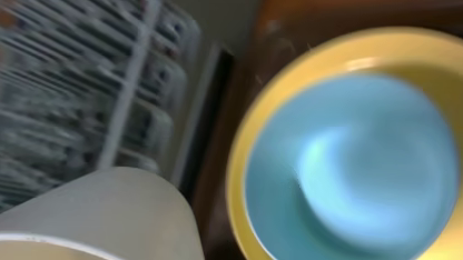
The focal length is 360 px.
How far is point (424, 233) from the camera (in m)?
0.197
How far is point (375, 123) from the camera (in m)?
0.227
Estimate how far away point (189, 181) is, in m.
0.317
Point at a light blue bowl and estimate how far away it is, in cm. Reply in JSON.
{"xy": [351, 180], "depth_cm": 23.9}
